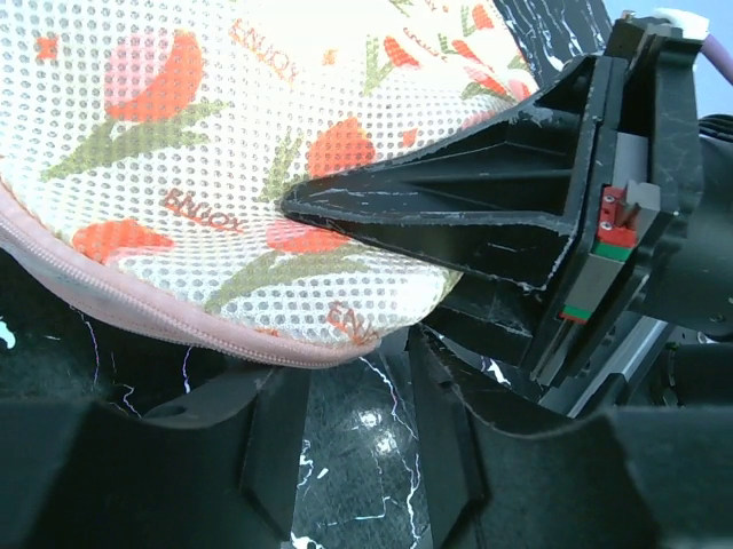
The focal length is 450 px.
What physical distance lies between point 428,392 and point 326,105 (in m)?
0.099

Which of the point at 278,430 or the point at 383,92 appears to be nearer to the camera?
the point at 278,430

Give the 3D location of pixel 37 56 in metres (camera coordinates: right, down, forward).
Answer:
(-0.088, -0.059, 0.117)

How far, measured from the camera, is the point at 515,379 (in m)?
0.304

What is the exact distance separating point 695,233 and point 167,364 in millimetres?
187

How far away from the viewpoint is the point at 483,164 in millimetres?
141

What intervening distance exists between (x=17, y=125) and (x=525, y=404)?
0.141 m

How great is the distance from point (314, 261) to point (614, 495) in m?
0.093

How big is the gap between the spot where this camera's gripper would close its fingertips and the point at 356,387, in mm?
90

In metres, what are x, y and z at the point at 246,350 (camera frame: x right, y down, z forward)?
(-0.028, 0.017, 0.104)

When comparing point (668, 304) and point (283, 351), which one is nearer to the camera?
point (283, 351)

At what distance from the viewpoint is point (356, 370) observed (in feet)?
0.765

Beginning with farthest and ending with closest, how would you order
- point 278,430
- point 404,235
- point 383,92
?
1. point 383,92
2. point 404,235
3. point 278,430

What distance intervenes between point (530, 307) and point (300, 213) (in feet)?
0.242

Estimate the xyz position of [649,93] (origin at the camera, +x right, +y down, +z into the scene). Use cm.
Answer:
(9.0, -5.9, 14.0)

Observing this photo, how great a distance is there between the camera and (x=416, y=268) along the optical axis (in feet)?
0.397

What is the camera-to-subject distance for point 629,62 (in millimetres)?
156

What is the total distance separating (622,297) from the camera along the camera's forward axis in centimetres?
10.6

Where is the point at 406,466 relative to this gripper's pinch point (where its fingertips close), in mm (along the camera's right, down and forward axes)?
(22, 81, 89)

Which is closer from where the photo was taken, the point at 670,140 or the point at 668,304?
the point at 670,140

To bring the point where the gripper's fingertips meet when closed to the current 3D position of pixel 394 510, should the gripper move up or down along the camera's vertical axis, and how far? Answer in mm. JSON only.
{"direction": "down", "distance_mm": 100}

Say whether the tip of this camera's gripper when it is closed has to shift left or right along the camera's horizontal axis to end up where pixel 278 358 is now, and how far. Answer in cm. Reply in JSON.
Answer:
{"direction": "left", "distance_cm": 1.9}

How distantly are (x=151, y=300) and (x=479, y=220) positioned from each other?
7.9 centimetres

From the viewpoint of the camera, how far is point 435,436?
0.327 feet

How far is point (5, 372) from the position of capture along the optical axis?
0.500ft

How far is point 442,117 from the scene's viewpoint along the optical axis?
0.158 metres

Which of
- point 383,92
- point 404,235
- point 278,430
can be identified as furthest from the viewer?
point 383,92
